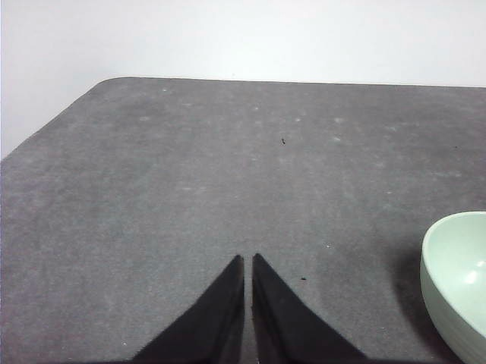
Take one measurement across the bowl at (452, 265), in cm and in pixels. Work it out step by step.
Real size ≈ 9.3 cm
Edge pixels: (453, 214), (453, 349)
Size in pixels = 349 − 214 = 135 px
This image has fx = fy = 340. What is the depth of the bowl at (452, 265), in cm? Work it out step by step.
Distance from the camera = focal length × real size / size in pixels = 340 × 9.3 / 135 = 23.4 cm
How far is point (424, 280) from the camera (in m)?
0.22
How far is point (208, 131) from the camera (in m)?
0.50
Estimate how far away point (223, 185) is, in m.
0.38
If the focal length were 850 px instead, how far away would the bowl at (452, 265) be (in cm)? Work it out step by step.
Distance from the camera = focal length × real size / size in pixels = 850 × 9.3 / 135 = 58.6 cm
